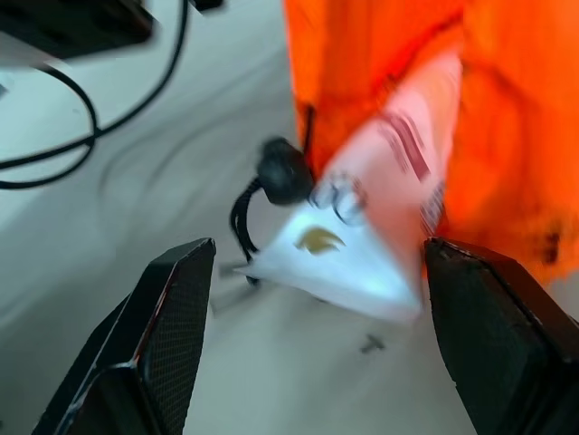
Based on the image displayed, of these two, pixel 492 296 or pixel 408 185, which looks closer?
pixel 492 296

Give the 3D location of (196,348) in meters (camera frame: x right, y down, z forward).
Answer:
(-0.020, 0.030, 0.082)

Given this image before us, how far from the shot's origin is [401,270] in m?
0.092

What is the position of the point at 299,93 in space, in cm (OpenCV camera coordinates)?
(0.4, -3.6, 10.5)

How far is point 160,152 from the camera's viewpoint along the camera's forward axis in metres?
0.252

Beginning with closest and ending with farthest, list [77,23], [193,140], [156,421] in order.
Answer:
[156,421] < [77,23] < [193,140]

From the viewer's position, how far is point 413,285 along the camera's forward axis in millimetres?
93

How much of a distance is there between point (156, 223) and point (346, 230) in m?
0.153

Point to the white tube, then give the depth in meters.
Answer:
(362, 227), 0.090 meters

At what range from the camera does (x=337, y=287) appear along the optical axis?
99 mm

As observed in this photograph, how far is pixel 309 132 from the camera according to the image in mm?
106

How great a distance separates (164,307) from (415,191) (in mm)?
76

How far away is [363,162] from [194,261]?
0.051m

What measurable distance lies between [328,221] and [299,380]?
6.2cm

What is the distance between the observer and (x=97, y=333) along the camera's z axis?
0.202ft

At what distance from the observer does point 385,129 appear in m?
0.105

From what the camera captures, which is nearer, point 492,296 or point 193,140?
point 492,296

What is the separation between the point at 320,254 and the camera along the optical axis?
9.7 cm

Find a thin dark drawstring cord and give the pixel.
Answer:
(240, 216)
